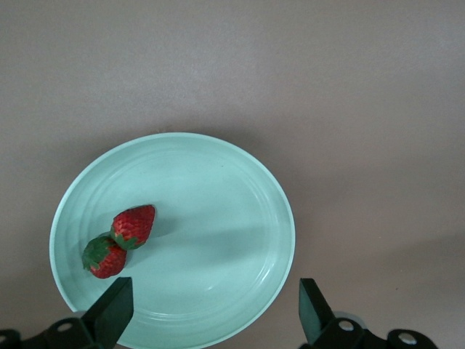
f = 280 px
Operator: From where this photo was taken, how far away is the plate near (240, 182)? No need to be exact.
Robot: 25 cm, roughly.
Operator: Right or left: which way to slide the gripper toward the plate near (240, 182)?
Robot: Right, I think.
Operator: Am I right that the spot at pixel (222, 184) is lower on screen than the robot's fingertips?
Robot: No.
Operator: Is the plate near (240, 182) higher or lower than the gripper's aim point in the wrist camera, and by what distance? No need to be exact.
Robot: Nudge it 5 cm up.
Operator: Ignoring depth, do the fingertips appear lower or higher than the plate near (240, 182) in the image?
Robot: In the image, the fingertips appear lower than the plate near (240, 182).
